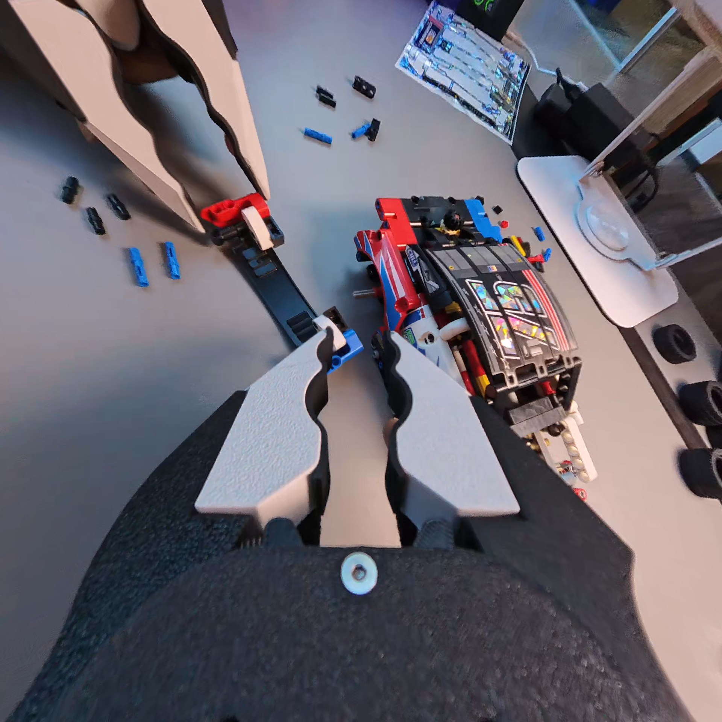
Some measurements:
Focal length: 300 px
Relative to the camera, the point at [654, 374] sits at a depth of 31.3 centimeters.
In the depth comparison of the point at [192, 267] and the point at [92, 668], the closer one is the point at [92, 668].
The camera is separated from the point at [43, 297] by 15.9 centimeters.
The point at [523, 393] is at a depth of 19.2 centimeters.
